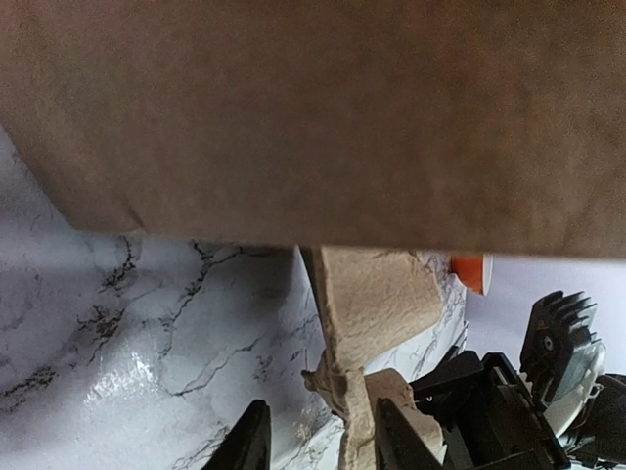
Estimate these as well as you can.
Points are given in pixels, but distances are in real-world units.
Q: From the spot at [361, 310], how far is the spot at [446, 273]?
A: About 41 cm apart.
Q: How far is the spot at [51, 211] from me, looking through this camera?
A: Looks like 8 cm.
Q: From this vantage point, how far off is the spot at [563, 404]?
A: It's 14 cm away.
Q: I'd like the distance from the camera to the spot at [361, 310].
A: I'd estimate 9 cm.
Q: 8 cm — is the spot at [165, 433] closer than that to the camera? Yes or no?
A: No
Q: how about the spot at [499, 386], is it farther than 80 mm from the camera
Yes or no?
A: Yes
